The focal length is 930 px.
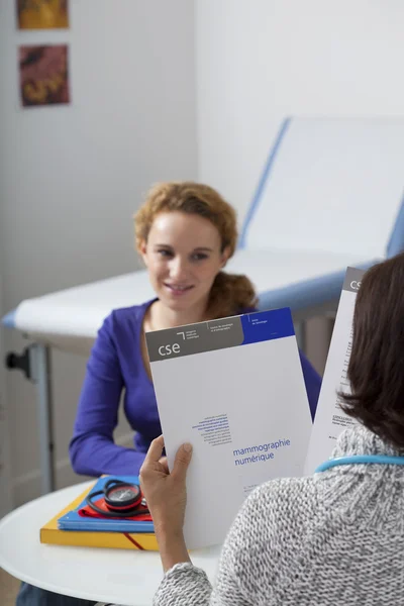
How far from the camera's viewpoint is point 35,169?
323 centimetres

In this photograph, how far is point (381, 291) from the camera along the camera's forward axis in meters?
0.95

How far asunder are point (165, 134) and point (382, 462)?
302 cm

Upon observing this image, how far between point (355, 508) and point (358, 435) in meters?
0.08

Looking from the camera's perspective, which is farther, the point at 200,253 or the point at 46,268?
the point at 46,268

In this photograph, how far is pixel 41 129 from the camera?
10.6 ft

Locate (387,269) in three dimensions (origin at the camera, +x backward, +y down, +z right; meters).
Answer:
(-0.97, -0.04, 0.19)

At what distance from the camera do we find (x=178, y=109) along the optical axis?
3.91 metres

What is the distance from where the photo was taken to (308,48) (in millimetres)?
3674

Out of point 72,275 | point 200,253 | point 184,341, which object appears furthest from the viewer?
point 72,275

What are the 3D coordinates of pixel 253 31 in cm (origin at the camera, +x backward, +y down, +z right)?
(-381, -111, 21)

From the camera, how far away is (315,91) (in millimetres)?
3688

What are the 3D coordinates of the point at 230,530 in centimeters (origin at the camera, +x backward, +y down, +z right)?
(-100, 24, 3)

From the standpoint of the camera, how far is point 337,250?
327cm

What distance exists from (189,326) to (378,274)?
0.36m

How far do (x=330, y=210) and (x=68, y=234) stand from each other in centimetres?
95

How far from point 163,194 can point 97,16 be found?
1.56 meters

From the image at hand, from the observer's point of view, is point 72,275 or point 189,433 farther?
point 72,275

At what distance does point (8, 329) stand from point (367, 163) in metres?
1.38

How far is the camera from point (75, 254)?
11.3ft

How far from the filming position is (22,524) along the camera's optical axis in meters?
1.63

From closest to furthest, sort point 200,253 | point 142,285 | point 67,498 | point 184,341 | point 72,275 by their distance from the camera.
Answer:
point 184,341
point 67,498
point 200,253
point 142,285
point 72,275

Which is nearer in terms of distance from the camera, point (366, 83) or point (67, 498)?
point (67, 498)
